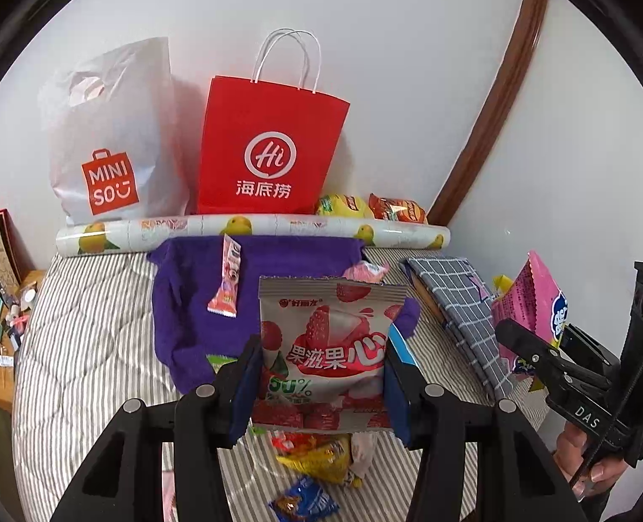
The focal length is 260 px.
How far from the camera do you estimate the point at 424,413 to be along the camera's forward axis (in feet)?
0.214

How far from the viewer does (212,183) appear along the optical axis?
38.6 cm

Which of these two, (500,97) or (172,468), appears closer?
(172,468)

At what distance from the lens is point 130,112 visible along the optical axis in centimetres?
22.4

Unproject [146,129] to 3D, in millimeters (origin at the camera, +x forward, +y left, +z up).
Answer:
(255, 232, 181)

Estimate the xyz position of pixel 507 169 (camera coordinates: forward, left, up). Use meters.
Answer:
(0.551, -0.518, 0.262)

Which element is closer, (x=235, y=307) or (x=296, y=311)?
(x=296, y=311)

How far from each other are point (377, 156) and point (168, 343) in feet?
1.890

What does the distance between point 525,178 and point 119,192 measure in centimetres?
87.9

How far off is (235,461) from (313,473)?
78mm

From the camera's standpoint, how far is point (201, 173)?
36.6 centimetres

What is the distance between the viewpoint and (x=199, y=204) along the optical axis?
40.4 centimetres

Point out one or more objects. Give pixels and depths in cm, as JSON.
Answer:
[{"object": "red Haidilao paper bag", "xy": [273, 151], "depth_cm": 38.3}, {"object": "pink candy stick", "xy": [229, 282], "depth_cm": 33.1}, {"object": "strawberry gummy packet", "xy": [328, 341], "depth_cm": 9.6}, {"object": "purple cloth", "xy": [189, 303], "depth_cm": 30.7}, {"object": "printed roll", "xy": [256, 231], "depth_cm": 40.7}, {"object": "white Miniso plastic bag", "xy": [113, 143], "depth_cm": 23.9}]

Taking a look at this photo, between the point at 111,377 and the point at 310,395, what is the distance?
0.267m

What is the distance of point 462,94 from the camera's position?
504mm

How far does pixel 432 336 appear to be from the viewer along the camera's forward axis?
40.4cm

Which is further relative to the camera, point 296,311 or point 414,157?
point 414,157

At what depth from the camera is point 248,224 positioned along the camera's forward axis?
0.396 metres
